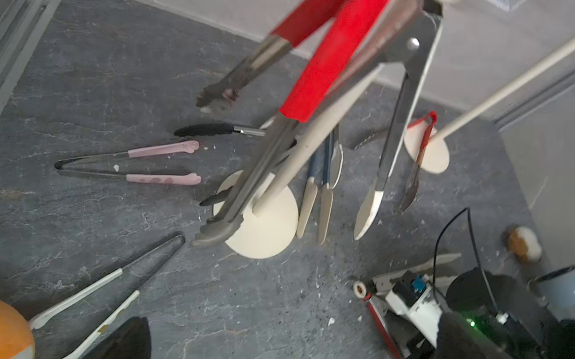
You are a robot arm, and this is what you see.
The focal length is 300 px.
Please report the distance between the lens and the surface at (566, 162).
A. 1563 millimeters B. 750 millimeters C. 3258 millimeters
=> B
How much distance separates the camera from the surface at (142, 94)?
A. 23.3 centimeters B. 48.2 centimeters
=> B
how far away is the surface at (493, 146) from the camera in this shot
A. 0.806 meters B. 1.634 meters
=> A
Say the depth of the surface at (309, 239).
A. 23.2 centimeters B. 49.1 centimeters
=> B
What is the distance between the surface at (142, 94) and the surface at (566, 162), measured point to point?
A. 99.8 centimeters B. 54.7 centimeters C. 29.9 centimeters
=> A
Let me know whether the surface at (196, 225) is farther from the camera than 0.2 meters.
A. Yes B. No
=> A
